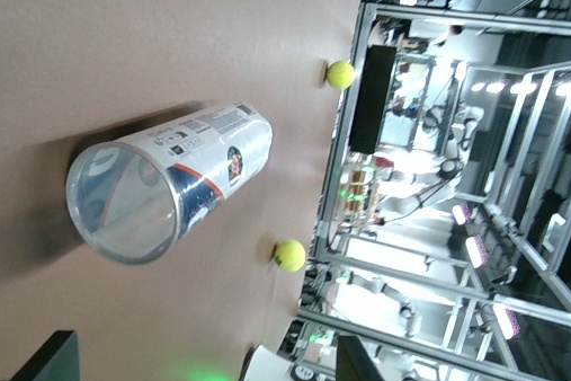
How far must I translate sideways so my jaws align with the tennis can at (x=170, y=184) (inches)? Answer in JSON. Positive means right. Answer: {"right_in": -1.1}
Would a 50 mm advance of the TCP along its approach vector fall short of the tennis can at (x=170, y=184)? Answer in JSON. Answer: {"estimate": true}
